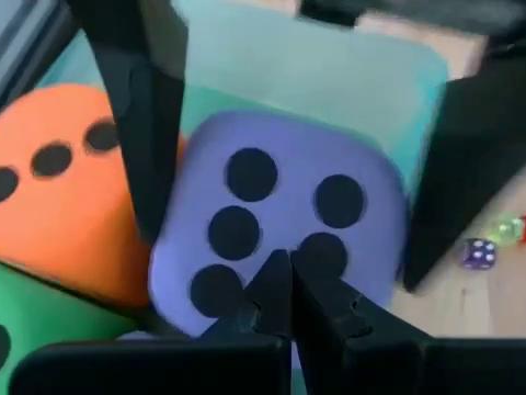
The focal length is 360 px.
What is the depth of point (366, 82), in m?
0.242
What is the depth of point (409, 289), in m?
0.112
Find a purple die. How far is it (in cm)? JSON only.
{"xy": [480, 248], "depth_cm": 18.5}
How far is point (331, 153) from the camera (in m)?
0.110
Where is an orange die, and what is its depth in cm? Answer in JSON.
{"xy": [42, 212], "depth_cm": 11.8}
